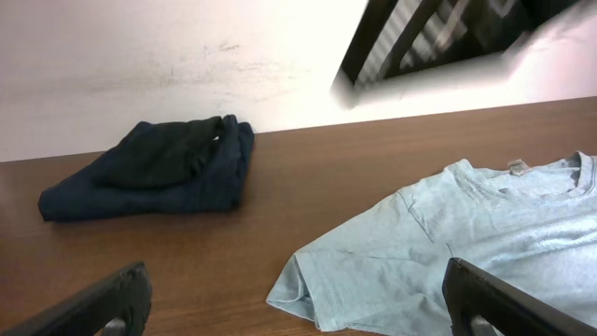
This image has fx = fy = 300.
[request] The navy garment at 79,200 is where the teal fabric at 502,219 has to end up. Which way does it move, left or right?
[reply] left
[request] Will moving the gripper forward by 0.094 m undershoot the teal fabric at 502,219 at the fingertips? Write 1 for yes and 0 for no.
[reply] 1
